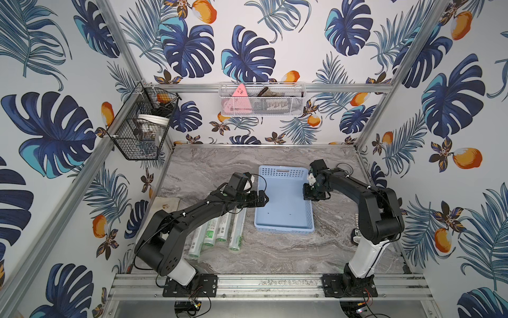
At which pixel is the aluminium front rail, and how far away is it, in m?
(392, 288), 0.769 m
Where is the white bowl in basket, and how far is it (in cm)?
(159, 119), 81.5 cm
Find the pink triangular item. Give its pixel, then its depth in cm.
(241, 90), 90.0 cm
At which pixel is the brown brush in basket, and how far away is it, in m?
(265, 92), 0.923 m
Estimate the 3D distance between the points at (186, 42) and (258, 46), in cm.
29.9
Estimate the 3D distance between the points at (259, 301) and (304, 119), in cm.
90.2
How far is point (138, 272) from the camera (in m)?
0.797
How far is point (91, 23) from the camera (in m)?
0.669
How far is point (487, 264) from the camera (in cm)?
56.2
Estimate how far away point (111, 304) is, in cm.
72.6
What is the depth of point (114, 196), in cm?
77.6
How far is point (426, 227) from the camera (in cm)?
77.4
